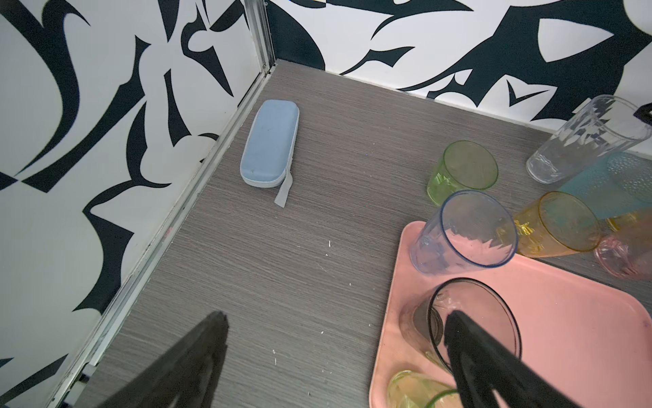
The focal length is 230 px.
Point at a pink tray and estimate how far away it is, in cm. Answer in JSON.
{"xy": [585, 326], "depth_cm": 34.0}
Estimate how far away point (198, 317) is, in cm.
32.6
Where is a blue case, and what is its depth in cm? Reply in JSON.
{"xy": [266, 162], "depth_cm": 39.3}
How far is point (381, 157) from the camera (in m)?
0.46
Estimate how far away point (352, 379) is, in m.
0.30
